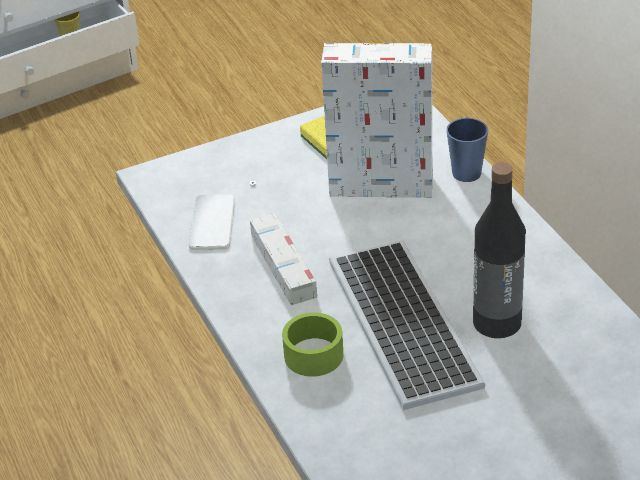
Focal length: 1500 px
which farther the bottle @ x=499, y=261 or the cup @ x=467, y=148: the cup
the phone @ x=212, y=222 depth from viewpoint: 8.4 feet
the phone @ x=212, y=222 → the box @ x=378, y=119 length: 1.1 feet
